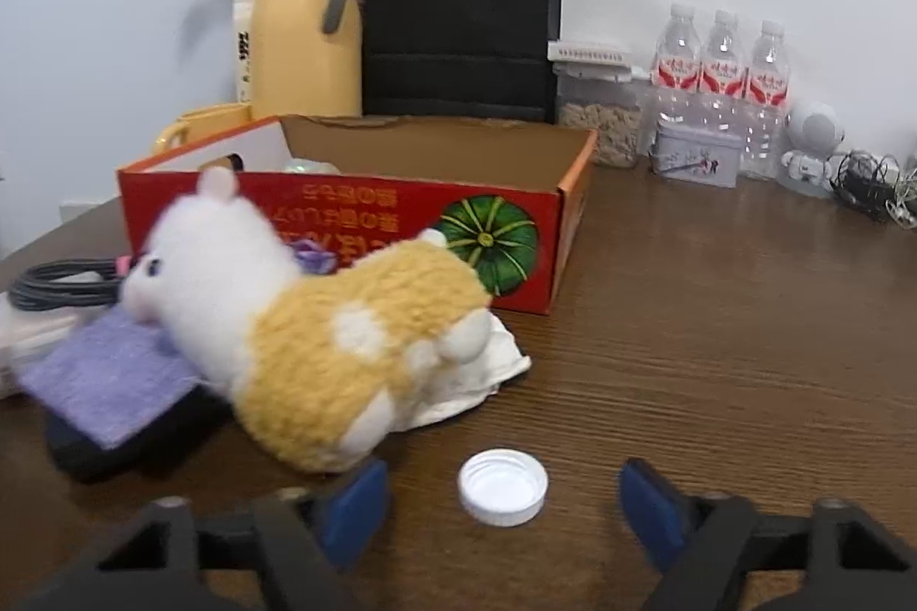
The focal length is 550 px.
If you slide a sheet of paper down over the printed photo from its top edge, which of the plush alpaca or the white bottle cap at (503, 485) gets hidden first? the plush alpaca
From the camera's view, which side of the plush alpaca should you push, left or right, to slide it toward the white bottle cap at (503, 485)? left
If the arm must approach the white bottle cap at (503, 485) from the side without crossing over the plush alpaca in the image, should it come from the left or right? right
